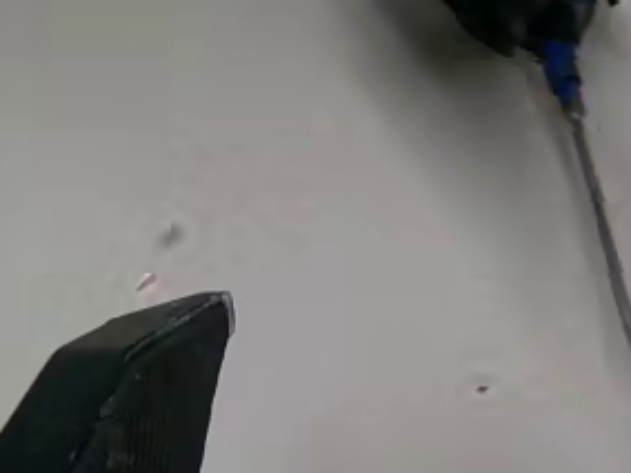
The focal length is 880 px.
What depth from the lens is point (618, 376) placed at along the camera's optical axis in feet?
0.734

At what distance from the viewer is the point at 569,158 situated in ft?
0.844

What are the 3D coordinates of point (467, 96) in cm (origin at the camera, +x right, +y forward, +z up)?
(4.7, 26.7, 4.3)

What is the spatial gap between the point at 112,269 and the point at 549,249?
0.389ft

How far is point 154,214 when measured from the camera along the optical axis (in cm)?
24.6

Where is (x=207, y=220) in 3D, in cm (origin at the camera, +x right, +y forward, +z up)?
(-2.8, 24.6, 0.4)

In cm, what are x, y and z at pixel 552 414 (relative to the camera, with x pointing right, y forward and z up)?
(6.1, 21.9, -4.6)

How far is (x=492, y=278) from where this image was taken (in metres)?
0.238

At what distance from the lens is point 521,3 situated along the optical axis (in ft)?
0.827

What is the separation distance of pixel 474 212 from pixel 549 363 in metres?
0.049

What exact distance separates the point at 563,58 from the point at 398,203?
0.064 meters

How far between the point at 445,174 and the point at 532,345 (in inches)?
2.25

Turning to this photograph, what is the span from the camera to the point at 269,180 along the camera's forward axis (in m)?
0.252

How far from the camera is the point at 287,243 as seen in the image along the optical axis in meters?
0.243

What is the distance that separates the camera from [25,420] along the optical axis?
0.234 ft

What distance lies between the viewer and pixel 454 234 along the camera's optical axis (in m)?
0.245
